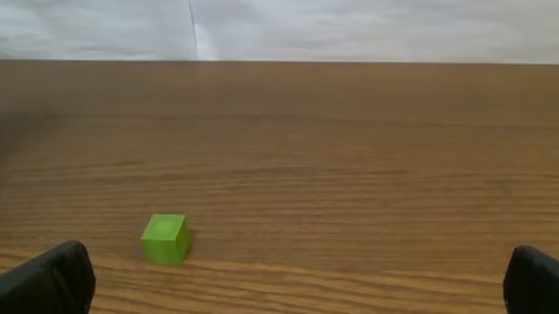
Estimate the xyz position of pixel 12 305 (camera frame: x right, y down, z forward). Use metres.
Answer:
(-0.047, 0.026, 0.077)

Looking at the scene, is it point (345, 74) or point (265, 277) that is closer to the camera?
point (265, 277)

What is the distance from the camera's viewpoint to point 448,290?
28.9cm

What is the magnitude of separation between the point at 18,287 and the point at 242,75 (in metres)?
0.54

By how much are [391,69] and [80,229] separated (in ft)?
1.45

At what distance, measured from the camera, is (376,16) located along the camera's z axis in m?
0.58

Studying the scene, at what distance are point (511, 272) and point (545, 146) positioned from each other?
39.1cm

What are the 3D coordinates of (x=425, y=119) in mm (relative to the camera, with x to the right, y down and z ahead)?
(168, -43, 479)

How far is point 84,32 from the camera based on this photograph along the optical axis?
0.66 m

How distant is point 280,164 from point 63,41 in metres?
0.47

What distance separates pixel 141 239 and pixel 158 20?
0.40 meters

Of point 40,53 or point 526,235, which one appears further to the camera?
point 40,53

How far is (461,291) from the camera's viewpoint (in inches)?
11.33

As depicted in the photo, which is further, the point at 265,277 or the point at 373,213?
the point at 373,213

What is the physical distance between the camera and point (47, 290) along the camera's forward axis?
0.09 meters

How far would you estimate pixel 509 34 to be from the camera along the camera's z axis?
56.6cm

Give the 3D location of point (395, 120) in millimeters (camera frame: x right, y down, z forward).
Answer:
(134, -42, 480)

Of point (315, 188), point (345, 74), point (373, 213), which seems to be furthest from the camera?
point (345, 74)

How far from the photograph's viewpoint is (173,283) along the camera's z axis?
31.0 cm

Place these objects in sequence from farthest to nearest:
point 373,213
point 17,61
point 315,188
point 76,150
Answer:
point 17,61, point 76,150, point 315,188, point 373,213

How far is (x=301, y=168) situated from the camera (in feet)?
1.37

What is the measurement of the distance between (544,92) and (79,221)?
0.54 m

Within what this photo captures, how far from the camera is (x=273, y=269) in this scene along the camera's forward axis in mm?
315
